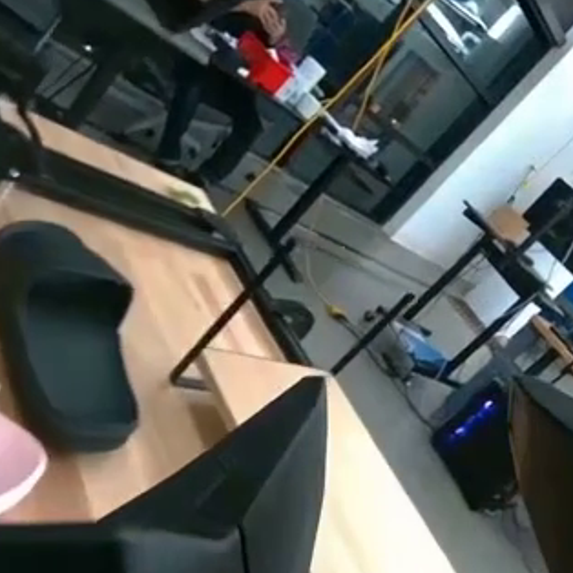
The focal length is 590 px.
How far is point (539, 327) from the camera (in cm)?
336.4
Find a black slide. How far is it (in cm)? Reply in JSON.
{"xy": [57, 291], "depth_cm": 45.4}
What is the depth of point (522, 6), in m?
4.46
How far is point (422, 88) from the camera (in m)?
4.60
